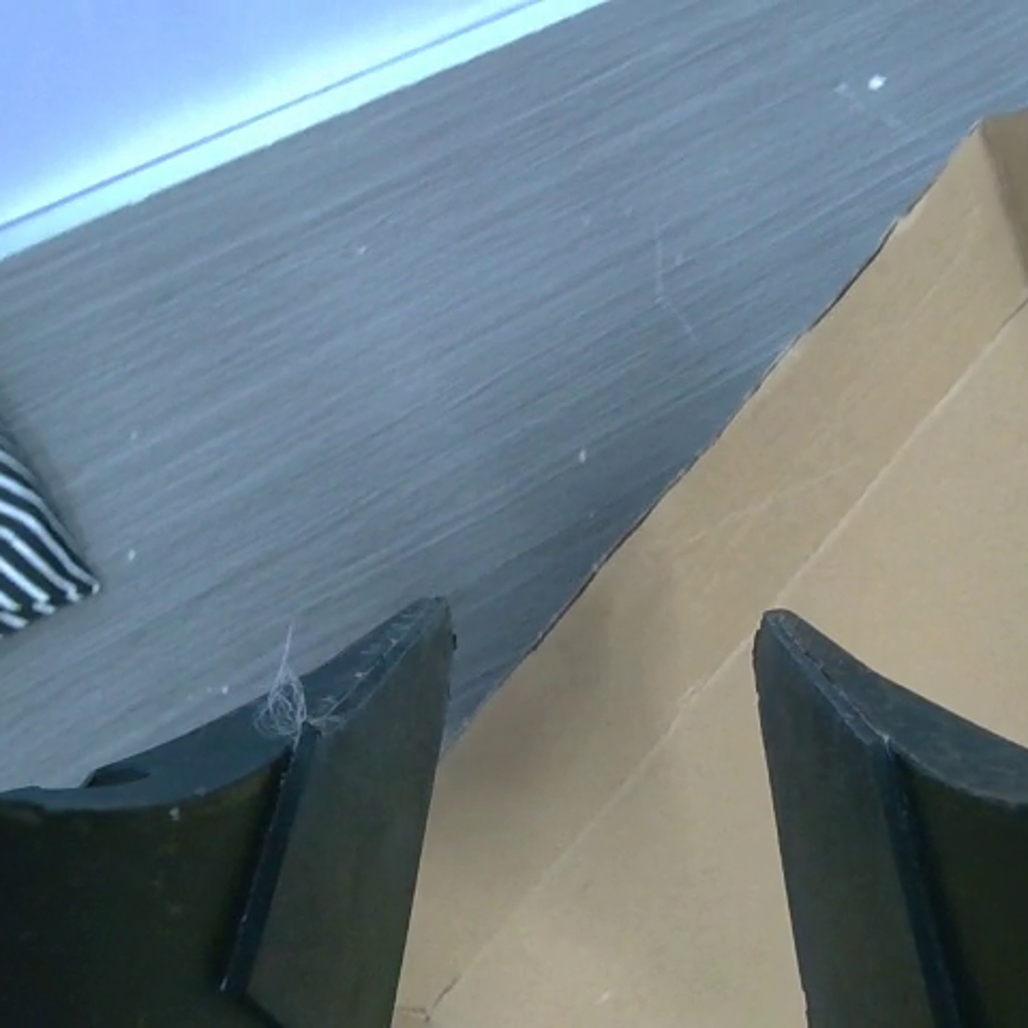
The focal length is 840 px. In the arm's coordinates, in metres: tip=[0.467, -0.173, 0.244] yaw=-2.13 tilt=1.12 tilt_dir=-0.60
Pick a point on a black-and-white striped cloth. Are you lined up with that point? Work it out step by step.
Black-and-white striped cloth: at (3, 566)
Going straight down, the gripper lands at: (554, 677)
Offset right in the image: about -0.225 m
Offset up in the image: about 0.040 m
Image right, in the arm's axes = (cos(yaw), sin(yaw)) = (cos(-2.13), sin(-2.13)) = (-0.531, -0.848)
Image up, in the arm's axes = (-sin(yaw), cos(yaw)) = (0.848, -0.531)
Move = offset right * image right + offset up * image up = -0.225 * (-0.531, -0.848) + 0.040 * (0.848, -0.531) = (0.153, 0.170) m
New position = tip + move = (0.467, -0.173) + (0.153, 0.170) = (0.620, -0.003) m
Distance to move = sqrt(0.153^2 + 0.170^2) = 0.229 m
Lined up (within 0.02 m)? 0.229 >= 0.02, so no
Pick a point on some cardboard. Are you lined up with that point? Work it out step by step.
Cardboard: at (1003, 465)
Going straight down, the gripper lands at: (554, 677)
Offset right in the image: about 0.124 m
Offset up in the image: about 0.055 m
Image right, in the arm's axes = (cos(yaw), sin(yaw)) = (cos(-2.13), sin(-2.13)) = (-0.531, -0.848)
Image up, in the arm's axes = (-sin(yaw), cos(yaw)) = (0.848, -0.531)
Move = offset right * image right + offset up * image up = 0.124 * (-0.531, -0.848) + 0.055 * (0.848, -0.531) = (-0.019, -0.134) m
New position = tip + move = (0.467, -0.173) + (-0.019, -0.134) = (0.448, -0.307) m
Distance to move = sqrt((-0.019)^2 + (-0.134)^2) = 0.135 m
Lined up (within 0.02 m)? 0.135 >= 0.02, so no
